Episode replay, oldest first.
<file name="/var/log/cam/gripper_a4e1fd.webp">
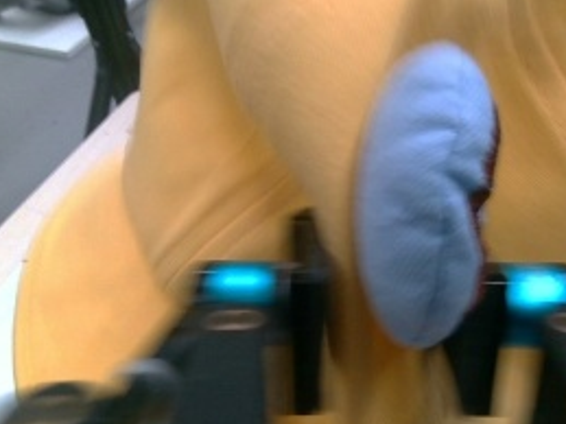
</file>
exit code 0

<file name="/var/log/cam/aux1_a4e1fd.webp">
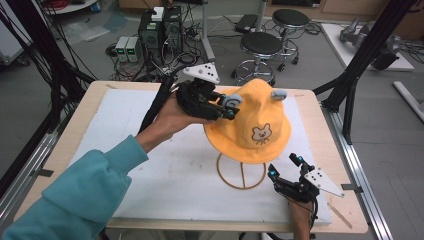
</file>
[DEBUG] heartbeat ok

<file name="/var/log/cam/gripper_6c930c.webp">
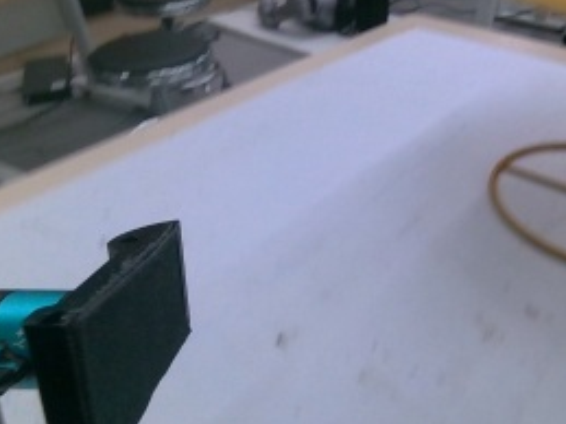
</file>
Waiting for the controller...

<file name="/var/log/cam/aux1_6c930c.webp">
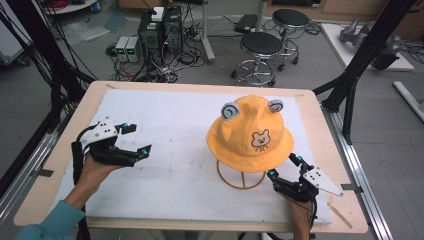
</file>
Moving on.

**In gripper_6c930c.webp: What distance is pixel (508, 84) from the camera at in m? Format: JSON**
{"estimate_m": 0.50}

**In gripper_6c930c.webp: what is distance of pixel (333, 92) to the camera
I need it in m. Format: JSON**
{"estimate_m": 0.51}

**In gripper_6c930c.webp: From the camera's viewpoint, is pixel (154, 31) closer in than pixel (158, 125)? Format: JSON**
{"estimate": false}

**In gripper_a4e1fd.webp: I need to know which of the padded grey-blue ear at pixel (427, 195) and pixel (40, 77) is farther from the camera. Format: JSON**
{"estimate": "pixel (40, 77)"}

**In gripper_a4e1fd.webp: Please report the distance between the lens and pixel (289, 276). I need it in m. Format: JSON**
{"estimate_m": 0.09}

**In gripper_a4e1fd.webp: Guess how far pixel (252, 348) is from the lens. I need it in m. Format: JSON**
{"estimate_m": 0.07}

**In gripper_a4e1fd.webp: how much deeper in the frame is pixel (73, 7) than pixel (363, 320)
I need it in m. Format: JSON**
{"estimate_m": 2.04}

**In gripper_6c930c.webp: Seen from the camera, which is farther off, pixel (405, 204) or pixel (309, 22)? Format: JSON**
{"estimate": "pixel (309, 22)"}

